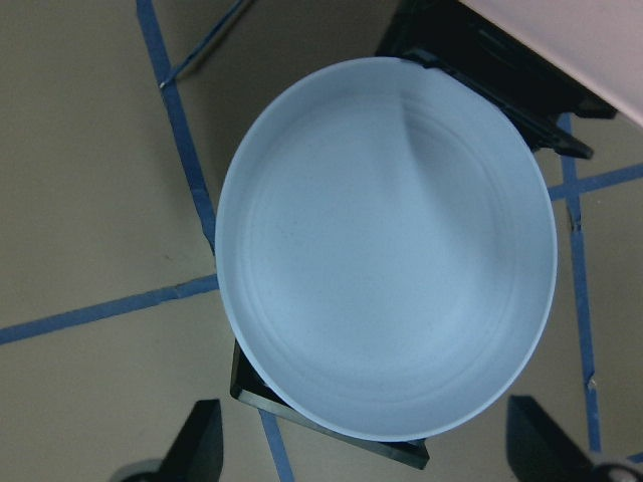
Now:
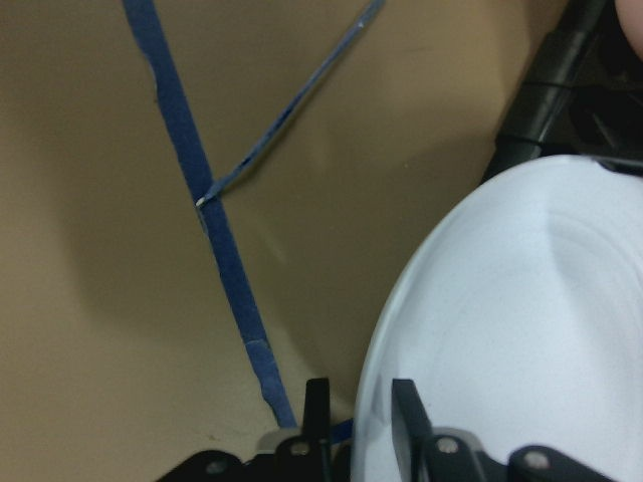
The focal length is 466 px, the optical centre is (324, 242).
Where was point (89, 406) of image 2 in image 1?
[85, 220]
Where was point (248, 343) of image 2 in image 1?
[193, 191]
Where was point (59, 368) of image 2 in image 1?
[67, 190]
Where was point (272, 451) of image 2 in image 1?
on the gripper
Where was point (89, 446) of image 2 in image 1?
[84, 249]
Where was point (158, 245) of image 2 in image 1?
[133, 112]
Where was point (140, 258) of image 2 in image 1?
[121, 120]
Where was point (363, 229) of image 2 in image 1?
hidden
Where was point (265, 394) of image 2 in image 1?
[205, 230]
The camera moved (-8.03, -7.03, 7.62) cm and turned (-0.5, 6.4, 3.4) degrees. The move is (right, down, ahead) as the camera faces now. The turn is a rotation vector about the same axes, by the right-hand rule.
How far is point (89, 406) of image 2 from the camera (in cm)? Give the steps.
Same point in image 1: (85, 220)
Lens distortion: small
Without the rotation = (85, 220) rotated by (0.5, -6.4, -3.4) degrees = (14, 231)
Disparity in y = 231 - 406 = -175 px
Pixels from centre = 231 - 242 = -11 px
Depth = (focal length × move down - pixels from centre × move ahead) / disparity = (466 × (-7.03) - (-11) × 7.62) / (-175) = (-3275.98 - (-83.82)) / (-175) = -3192.16 / (-175) = 18.2 cm
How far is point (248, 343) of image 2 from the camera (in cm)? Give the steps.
Same point in image 1: (193, 191)
Lens distortion: small
Without the rotation = (193, 191) rotated by (0.5, -6.4, -3.4) degrees = (132, 195)
Disparity in y = 195 - 343 = -148 px
Pixels from centre = 195 - 242 = -47 px
Depth = (focal length × move down - pixels from centre × move ahead) / disparity = (466 × (-7.03) - (-47) × 7.62) / (-148) = (-3275.98 - (-358.14)) / (-148) = -2917.84 / (-148) = 19.7 cm
